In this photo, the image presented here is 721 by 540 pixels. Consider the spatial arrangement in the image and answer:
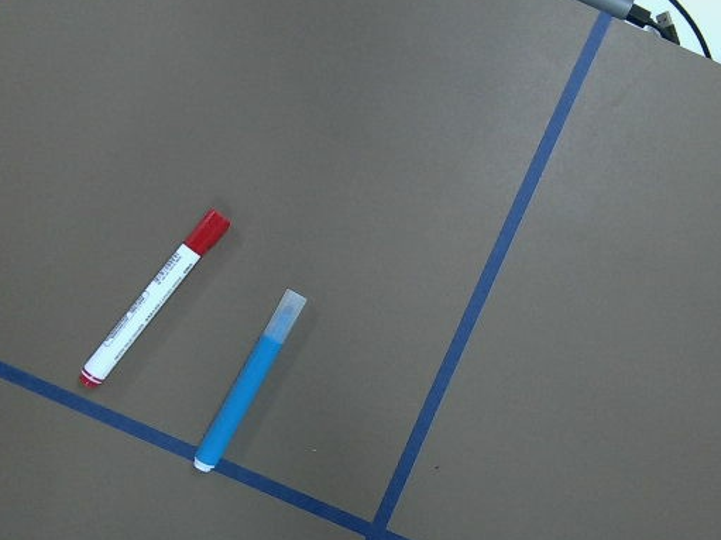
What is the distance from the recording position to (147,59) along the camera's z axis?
1.521 feet

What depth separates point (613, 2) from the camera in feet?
1.720

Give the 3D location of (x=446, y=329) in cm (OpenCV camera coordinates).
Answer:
(6.0, 4.1, 45.0)

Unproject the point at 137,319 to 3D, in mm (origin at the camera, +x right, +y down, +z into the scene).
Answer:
(-148, 33, 433)

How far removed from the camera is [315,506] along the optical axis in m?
0.438

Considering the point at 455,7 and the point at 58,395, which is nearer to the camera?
the point at 58,395

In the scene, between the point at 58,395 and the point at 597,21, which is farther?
the point at 597,21

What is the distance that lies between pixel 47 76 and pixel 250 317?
0.722ft

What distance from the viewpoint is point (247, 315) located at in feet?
1.472

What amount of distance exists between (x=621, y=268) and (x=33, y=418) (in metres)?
0.417

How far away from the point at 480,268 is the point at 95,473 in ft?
0.974

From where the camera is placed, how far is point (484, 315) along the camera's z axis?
451 millimetres

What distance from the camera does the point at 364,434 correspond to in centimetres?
44.2

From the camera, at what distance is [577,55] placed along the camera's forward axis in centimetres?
46.8

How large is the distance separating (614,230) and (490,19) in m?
0.175

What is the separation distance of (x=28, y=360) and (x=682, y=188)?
1.539ft

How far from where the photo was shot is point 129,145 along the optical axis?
45.8cm

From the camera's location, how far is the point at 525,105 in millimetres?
465

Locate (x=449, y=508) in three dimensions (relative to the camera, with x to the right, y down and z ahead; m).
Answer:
(0.061, 0.163, 0.439)

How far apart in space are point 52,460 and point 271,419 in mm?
149
